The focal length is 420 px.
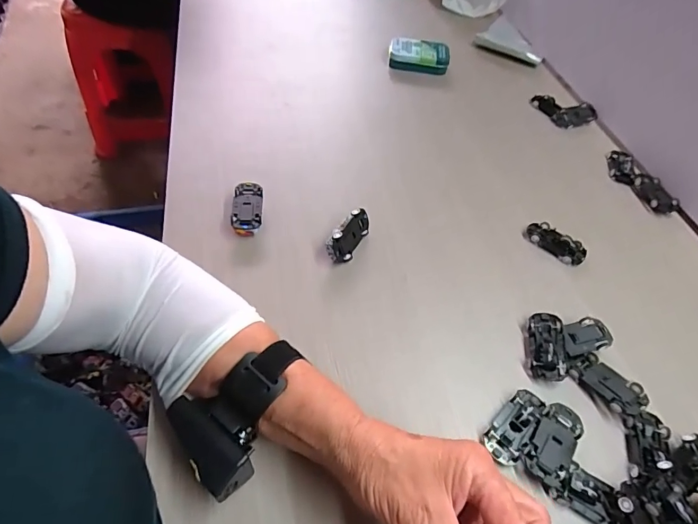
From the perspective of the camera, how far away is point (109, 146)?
1443mm

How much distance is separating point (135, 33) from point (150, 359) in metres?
1.236

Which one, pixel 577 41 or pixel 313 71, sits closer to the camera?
pixel 313 71

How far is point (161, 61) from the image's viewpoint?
126.1 cm

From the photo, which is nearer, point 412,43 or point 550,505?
point 550,505

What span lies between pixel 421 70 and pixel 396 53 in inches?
1.86

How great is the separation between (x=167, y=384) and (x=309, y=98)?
432mm

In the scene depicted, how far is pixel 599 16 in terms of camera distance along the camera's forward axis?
778 millimetres

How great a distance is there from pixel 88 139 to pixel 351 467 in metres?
1.627

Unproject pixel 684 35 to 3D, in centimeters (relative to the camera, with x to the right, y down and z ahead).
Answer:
(59.5, -40.1, 74.0)

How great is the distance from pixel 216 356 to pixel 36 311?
10.5 cm

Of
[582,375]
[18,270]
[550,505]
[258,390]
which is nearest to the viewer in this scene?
[18,270]

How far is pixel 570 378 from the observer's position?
36.2cm

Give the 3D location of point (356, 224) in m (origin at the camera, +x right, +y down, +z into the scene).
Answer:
(0.008, -0.039, 0.427)

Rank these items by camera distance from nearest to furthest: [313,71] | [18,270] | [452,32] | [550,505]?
[18,270] → [550,505] → [313,71] → [452,32]

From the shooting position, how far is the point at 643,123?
0.873 m

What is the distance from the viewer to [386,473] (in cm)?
23.8

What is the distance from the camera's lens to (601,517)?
296 mm

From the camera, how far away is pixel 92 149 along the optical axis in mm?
1483

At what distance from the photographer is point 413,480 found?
0.769ft

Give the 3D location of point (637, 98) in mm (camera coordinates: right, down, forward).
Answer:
(579, -327, 837)

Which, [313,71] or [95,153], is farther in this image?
[95,153]

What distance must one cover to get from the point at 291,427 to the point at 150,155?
1396 millimetres
